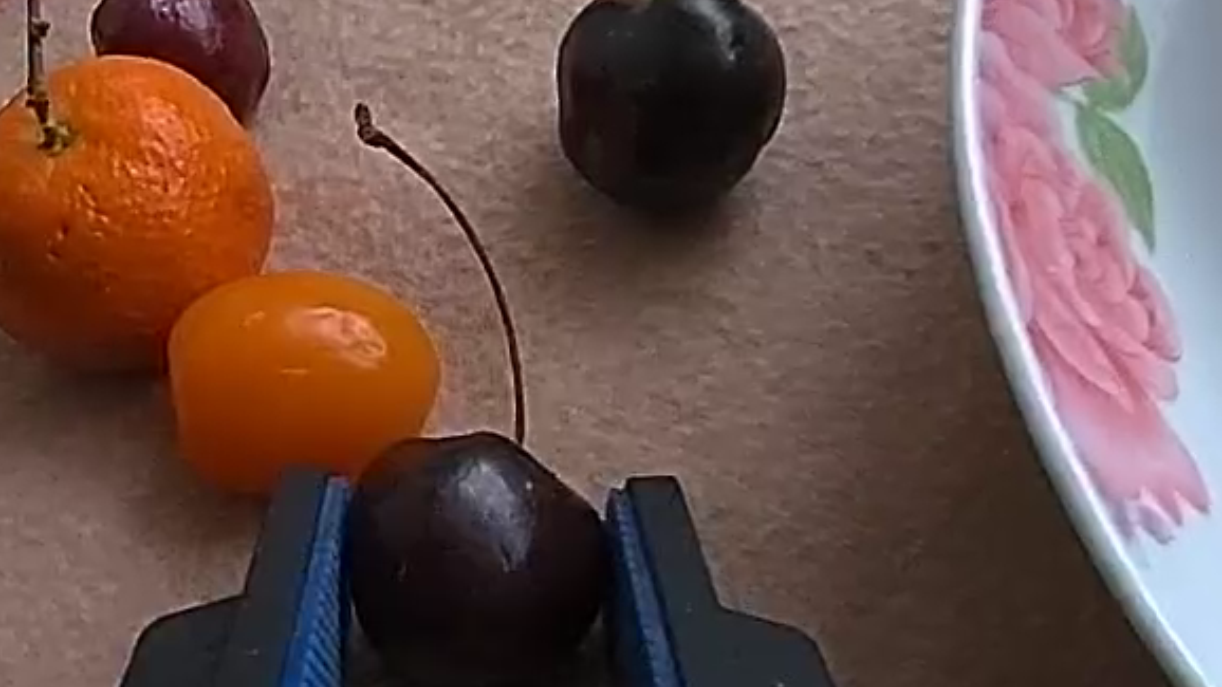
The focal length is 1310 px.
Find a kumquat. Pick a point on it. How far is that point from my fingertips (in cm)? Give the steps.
Where the fingertips would meet: pixel (471, 545), depth: about 12.9 cm
Kumquat: pixel (305, 373), depth: about 13.0 cm
Forward = object depth - fingertip depth = 13.0 - 12.9 = 0.1 cm
Right of the fingertips: about -1.7 cm
Down from the fingertips: about -1.8 cm
Total distance = sqrt(forward^2 + right^2 + down^2) = sqrt(0.1^2 + (-1.7)^2 + (-1.8)^2) = 2.5 cm
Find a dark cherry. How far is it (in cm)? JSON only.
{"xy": [474, 563], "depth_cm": 10.9}
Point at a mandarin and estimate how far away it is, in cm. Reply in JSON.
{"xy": [115, 214], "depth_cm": 13.6}
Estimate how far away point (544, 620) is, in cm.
11.0
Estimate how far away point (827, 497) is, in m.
0.13
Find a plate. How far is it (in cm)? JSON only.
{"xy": [1066, 309], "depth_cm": 10.6}
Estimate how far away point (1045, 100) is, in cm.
12.1
